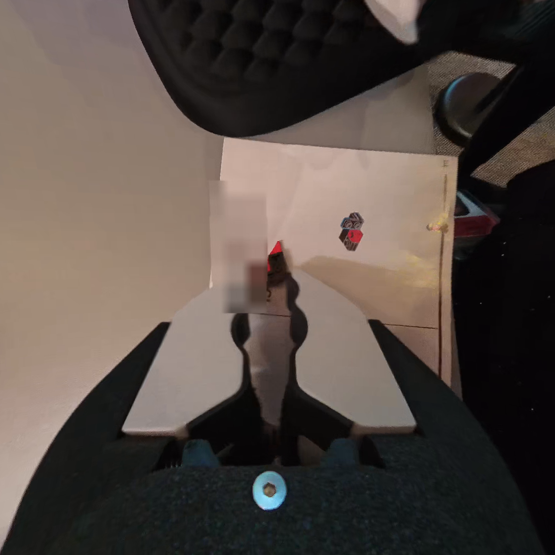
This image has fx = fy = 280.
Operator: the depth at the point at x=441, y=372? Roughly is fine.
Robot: The point at x=441, y=372 lies at roughly 15 cm from the camera.
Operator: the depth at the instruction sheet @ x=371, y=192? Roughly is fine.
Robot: The instruction sheet @ x=371, y=192 lies at roughly 16 cm from the camera.
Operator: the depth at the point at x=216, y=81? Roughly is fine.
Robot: The point at x=216, y=81 lies at roughly 14 cm from the camera.
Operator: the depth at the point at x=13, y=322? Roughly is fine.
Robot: The point at x=13, y=322 lies at roughly 14 cm from the camera.
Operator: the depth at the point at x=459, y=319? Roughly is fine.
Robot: The point at x=459, y=319 lies at roughly 19 cm from the camera.
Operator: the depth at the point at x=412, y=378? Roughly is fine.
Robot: The point at x=412, y=378 lies at roughly 7 cm from the camera.
